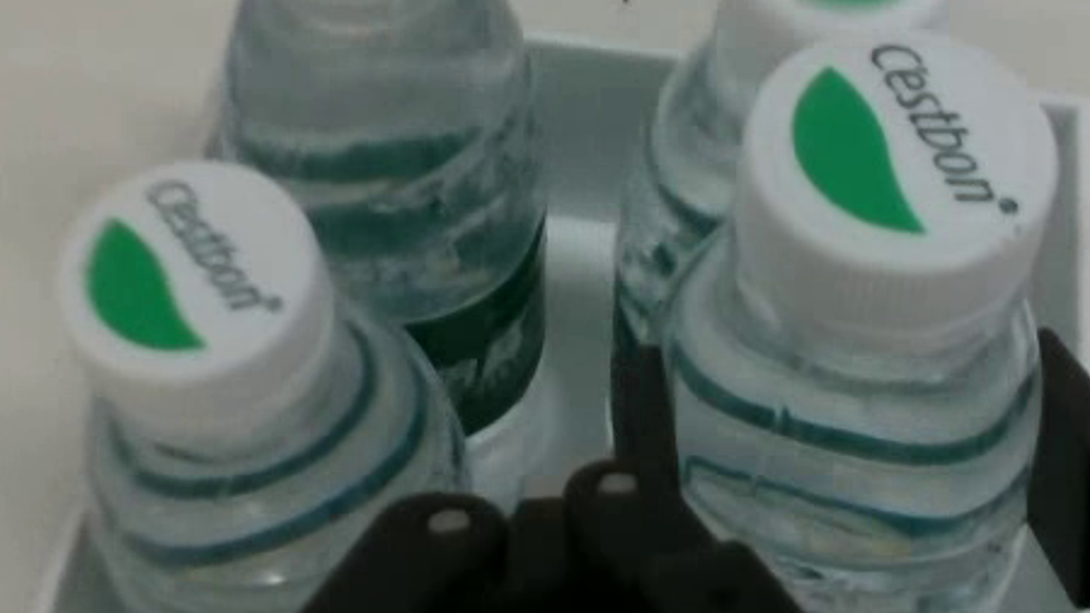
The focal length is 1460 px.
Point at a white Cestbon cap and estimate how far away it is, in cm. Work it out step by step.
Position in the image: (899, 158)
Opposite edges: (865, 343), (924, 31)
Span in the image = √((924 - 865)² + (343 - 31)²) = 318 px
Actual span ≈ 3.7 cm
Distance from the camera = focal length · actual span / span in the image = 1460 · 3.7 / 318 = 17.0 cm
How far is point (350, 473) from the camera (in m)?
0.20
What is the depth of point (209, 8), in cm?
44.0
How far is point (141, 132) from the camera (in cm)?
41.7
